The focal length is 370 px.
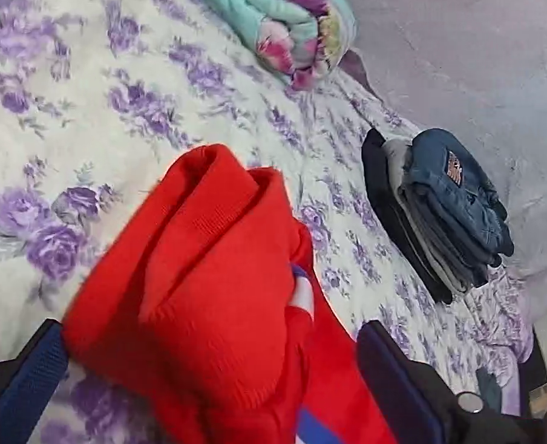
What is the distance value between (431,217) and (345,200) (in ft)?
0.56

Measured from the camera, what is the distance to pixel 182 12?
29.8 centimetres

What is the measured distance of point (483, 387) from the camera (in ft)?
1.98

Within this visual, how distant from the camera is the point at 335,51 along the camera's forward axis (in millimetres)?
405

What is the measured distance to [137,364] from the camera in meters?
0.09

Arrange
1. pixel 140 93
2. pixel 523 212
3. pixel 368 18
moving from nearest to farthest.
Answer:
pixel 140 93, pixel 368 18, pixel 523 212

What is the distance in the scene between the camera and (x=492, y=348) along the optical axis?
0.81 m

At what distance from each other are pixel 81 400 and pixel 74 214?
65 mm

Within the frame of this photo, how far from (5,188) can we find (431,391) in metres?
0.14

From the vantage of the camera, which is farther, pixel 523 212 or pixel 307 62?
pixel 523 212

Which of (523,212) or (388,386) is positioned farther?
(523,212)

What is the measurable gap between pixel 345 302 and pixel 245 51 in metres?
0.28

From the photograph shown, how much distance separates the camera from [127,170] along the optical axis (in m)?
0.15

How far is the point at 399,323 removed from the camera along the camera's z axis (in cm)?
36.6

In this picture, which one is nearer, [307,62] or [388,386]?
[388,386]

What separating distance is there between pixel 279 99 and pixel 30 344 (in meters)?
0.33

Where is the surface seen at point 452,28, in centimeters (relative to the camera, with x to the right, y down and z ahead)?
(41.4, -42.0, 67.6)

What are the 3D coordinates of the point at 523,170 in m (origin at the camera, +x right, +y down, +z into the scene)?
(0.624, -0.124, 0.762)

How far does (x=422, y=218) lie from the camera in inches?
19.39

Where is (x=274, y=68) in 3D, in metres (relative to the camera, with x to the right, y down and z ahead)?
(0.005, -0.176, 0.405)

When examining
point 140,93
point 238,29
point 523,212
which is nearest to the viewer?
point 140,93

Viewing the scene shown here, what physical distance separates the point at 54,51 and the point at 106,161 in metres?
0.07

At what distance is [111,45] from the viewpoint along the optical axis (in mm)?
190
